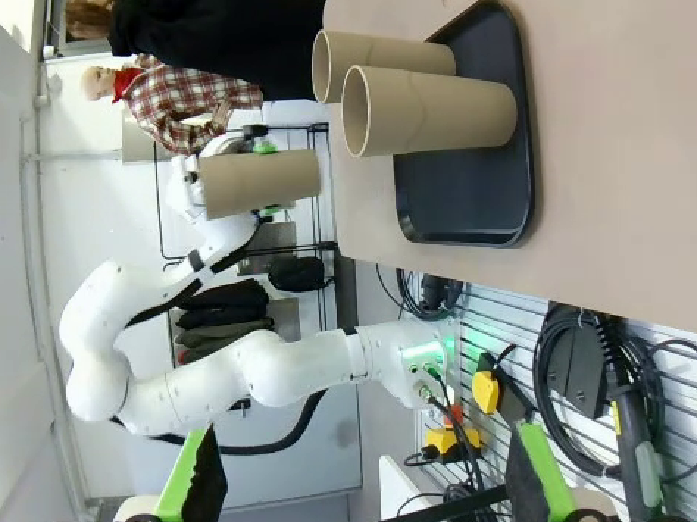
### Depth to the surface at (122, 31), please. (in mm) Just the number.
1805

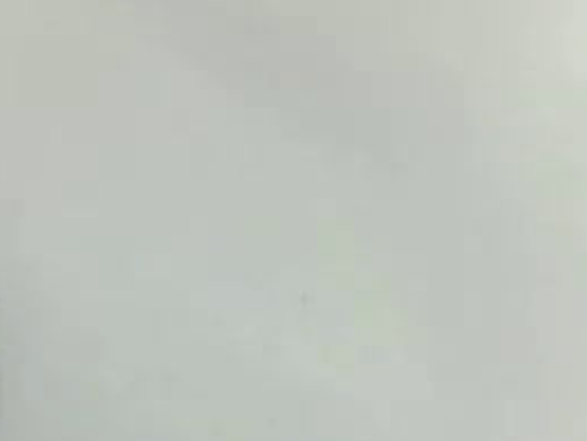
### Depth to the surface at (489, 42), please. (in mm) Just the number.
317

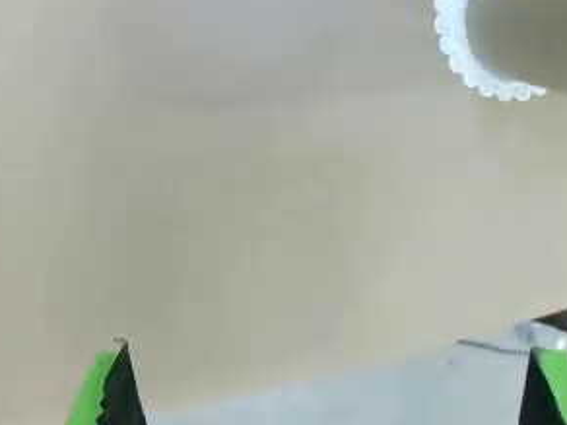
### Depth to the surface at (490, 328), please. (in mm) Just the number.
416

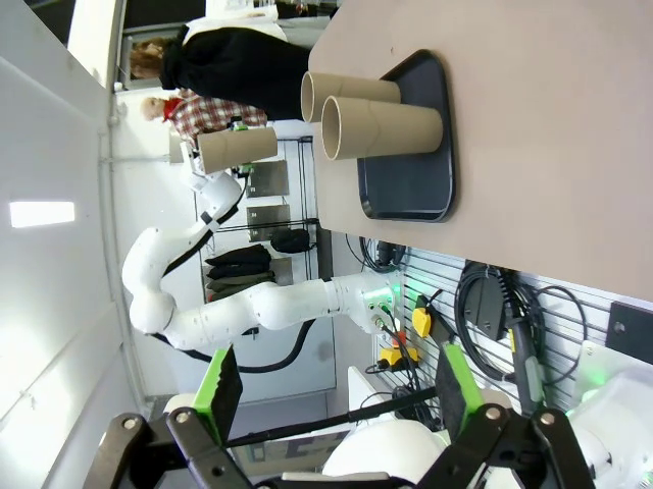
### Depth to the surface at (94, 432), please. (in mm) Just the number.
2556

